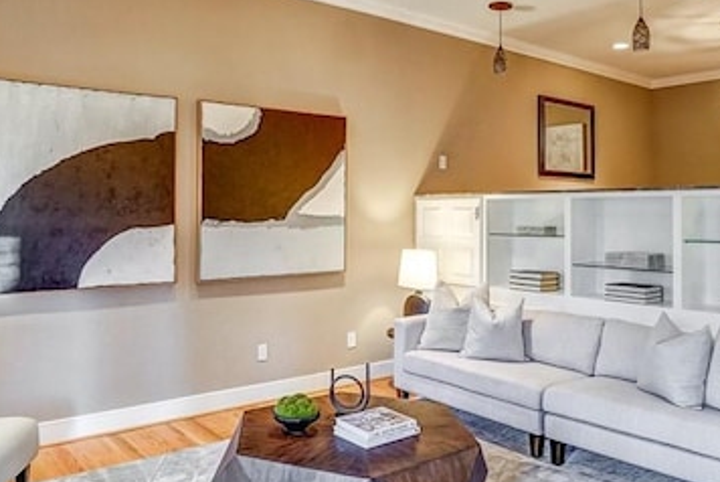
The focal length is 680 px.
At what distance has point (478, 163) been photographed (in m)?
6.16

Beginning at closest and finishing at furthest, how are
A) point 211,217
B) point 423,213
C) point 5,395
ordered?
point 5,395, point 211,217, point 423,213

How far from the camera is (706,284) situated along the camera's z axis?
392 centimetres

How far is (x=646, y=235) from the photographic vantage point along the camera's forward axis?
445cm

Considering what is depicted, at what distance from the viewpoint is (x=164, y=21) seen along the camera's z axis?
4.37 m

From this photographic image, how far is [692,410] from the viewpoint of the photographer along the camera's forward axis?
3.10 m

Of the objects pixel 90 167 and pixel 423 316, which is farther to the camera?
pixel 423 316

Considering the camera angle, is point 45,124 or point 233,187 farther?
point 233,187

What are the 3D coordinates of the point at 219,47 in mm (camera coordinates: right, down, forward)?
(-919, -1258, 4604)

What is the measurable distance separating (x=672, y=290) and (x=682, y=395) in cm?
95

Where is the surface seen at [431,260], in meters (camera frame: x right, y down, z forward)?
(0.55, 0.16, 5.15)

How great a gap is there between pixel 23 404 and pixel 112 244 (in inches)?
40.8

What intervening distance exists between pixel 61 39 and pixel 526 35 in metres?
3.91

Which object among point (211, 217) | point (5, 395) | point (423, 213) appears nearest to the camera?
point (5, 395)

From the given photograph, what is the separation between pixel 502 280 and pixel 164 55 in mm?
2786

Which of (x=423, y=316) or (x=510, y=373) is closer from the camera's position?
(x=510, y=373)

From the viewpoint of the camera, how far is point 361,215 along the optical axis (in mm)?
5345

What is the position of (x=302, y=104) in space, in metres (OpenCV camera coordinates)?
(-0.41, -0.97, 5.00)

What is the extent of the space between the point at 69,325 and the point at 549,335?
289 centimetres

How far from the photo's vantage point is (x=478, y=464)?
2671mm

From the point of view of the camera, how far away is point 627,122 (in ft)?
25.4

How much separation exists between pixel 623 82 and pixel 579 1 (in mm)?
2829

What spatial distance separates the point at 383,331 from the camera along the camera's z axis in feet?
18.2
